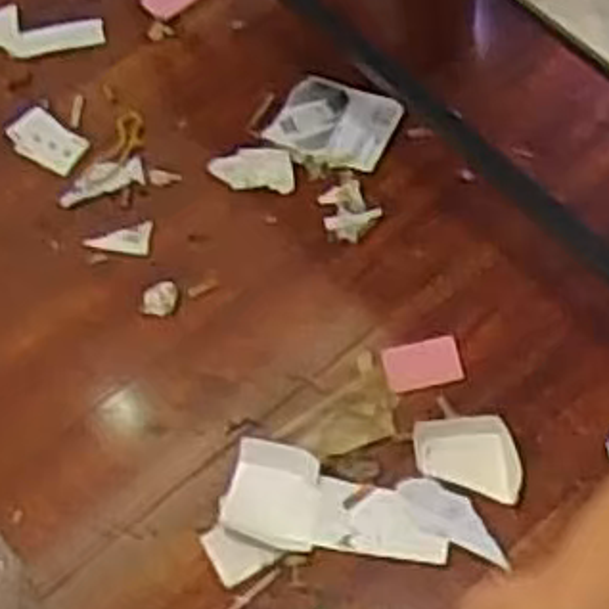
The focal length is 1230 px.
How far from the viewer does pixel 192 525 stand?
128.0 centimetres

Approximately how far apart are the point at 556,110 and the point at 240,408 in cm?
47.6

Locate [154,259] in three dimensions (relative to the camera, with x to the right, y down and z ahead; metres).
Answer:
(-0.170, -0.052, 1.413)

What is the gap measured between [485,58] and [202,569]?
65.0cm

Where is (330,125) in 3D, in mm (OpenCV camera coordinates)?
(31, -212, 1453)

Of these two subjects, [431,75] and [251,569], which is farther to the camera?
[431,75]

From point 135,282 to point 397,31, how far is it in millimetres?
418

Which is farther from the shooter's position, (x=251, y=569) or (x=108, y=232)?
(x=108, y=232)

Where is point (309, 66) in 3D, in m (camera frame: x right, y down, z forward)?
(0.006, -0.300, 1.543)

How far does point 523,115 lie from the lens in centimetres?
140.6

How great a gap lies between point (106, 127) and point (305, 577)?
0.597 meters

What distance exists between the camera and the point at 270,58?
154.7 centimetres

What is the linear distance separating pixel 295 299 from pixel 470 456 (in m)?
0.268

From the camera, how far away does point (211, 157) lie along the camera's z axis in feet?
4.783

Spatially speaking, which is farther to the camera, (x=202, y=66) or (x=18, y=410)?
(x=202, y=66)

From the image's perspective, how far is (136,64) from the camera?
1.524 m

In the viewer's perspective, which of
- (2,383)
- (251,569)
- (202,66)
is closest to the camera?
(251,569)

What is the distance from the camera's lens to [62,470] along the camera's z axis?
1.322 metres

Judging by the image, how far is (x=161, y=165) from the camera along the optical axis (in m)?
1.466

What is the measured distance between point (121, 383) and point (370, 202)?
1.124 ft

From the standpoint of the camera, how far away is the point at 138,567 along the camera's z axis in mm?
1260

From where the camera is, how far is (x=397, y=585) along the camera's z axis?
1.216 m

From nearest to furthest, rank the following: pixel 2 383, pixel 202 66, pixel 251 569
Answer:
1. pixel 251 569
2. pixel 2 383
3. pixel 202 66
